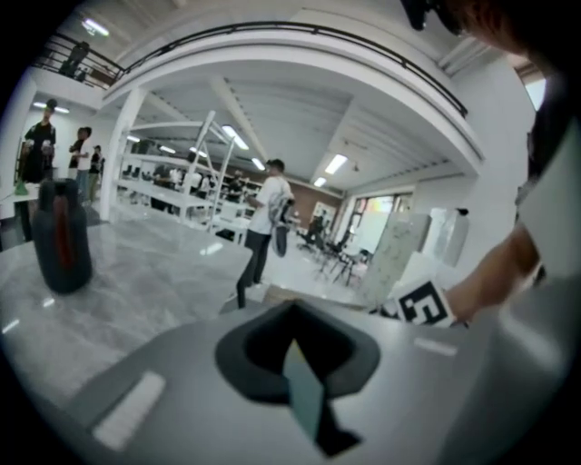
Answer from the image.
**Question:** Estimate, in the real 3D scene, the distance from the spot at pixel (386, 288) to the spot at pixel (189, 237). Measure in metres. Tell me briefly.
**Answer:** It comes to 2.41m.

**Question:** Taking depth into account, what's the distance between the spot at pixel (408, 163) and the spot at pixel (199, 136) (metres)? Tell me briefly.
**Answer:** Estimated: 3.33m.

**Question:** Tell me how far into the scene the spot at pixel (199, 315) sits, measured from the camera. Measure in metres. Tell me briefly.
**Answer:** 0.22m, roughly.

**Question:** Which is closer to the camera if you compare the spot at pixel (377, 137) and the spot at pixel (189, 237)? Tell me briefly.
**Answer:** Pretty sure it's the spot at pixel (189, 237).

**Question:** The spot at pixel (408, 163) nearer to the lens than the spot at pixel (199, 136)?
**Answer:** No

